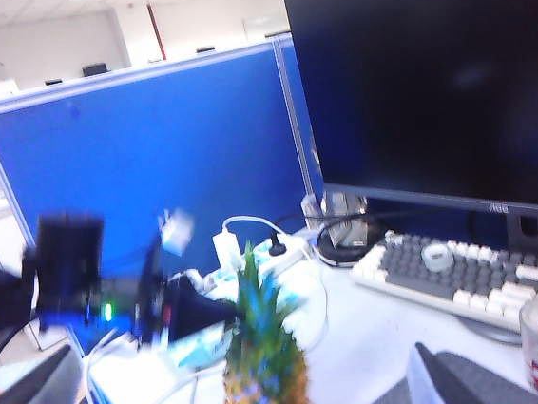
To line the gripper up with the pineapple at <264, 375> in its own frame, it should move 17 millimetres left and 346 millimetres down.
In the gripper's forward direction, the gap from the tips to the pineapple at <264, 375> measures 230 millimetres.
